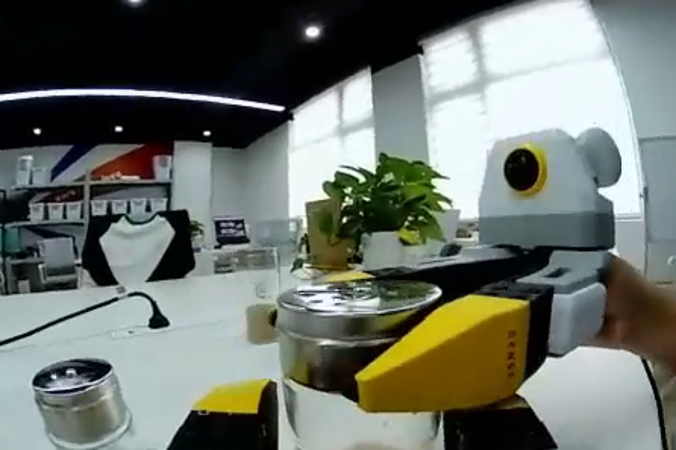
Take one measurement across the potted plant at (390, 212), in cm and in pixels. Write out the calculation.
True size ≈ 34.9 cm
Edges: (333, 201), (439, 223)
Size in the image = √((439 − 333)² + (223 − 201)²) = 108 px
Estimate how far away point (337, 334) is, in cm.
7.8
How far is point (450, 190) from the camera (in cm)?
257.5
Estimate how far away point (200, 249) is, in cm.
275.0
